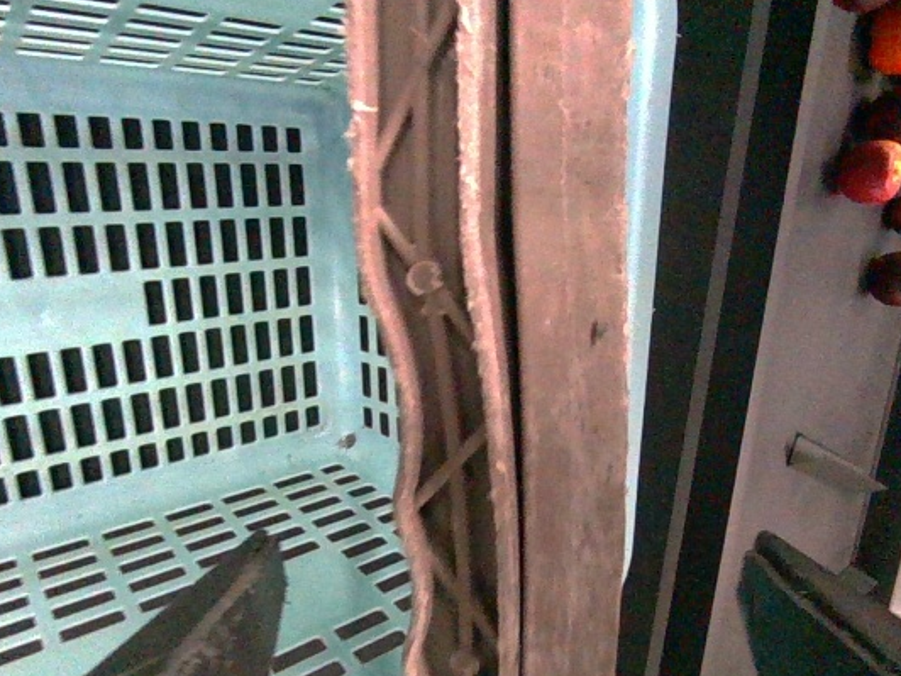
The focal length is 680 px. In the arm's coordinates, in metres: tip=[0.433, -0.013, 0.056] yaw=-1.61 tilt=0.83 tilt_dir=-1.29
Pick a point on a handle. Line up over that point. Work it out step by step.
Handle: pixel (556, 336)
Going straight down, the gripper lands at: (505, 550)
Offset right in the picture: about -0.006 m (measured parallel to the ground, though from here the point appears right of the landing spot)
Offset up in the picture: about 0.035 m
Picture right, in the arm's axes = (cos(yaw), sin(yaw)) = (cos(-1.61), sin(-1.61)) = (-0.039, -0.999)
Picture up, in the arm's axes = (-sin(yaw), cos(yaw)) = (0.999, -0.039)
Move = offset right * picture right + offset up * picture up = -0.006 * (-0.039, -0.999) + 0.035 * (0.999, -0.039) = (0.035, 0.005) m
Target = tip + move = (0.433, -0.013) + (0.035, 0.005) = (0.468, -0.008) m
Distance to move = sqrt(0.035^2 + 0.005^2) = 0.035 m
Lined up before moving (within 0.02 m)? 0.035 >= 0.02, so no
